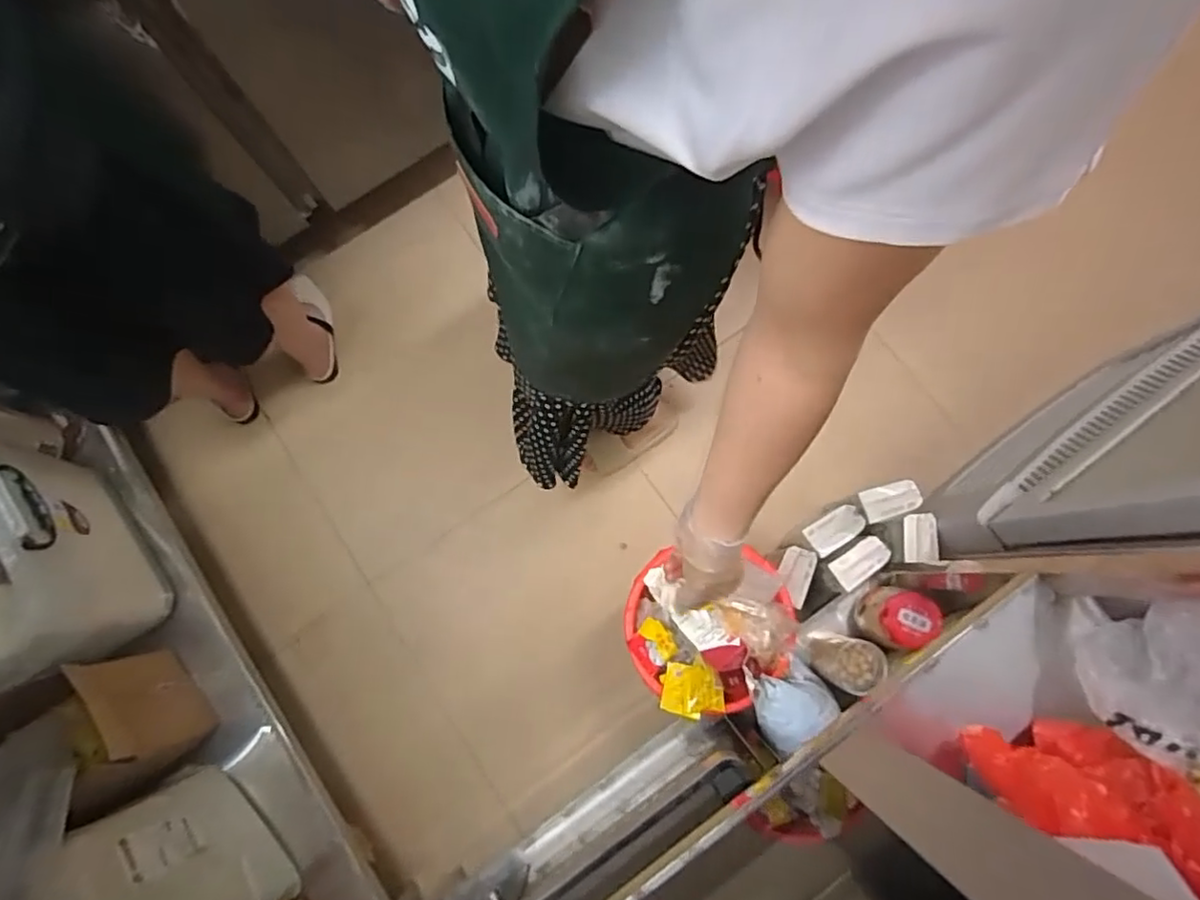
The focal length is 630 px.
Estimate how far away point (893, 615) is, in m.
1.009
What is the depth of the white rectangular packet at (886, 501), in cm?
111.6
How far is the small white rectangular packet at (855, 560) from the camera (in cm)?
111.1
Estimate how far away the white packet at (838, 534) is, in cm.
112.2
